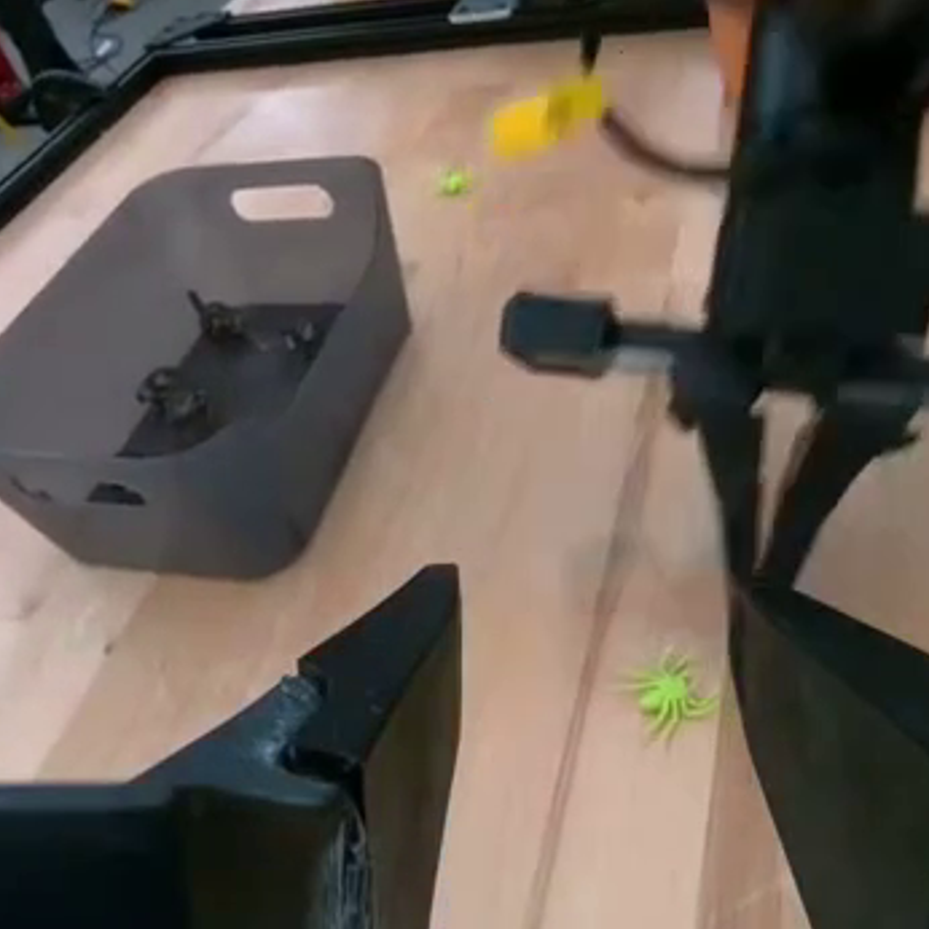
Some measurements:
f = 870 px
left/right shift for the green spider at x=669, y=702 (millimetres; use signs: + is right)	42
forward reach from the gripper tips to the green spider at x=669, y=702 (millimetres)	135
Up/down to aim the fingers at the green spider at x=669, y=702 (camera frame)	down
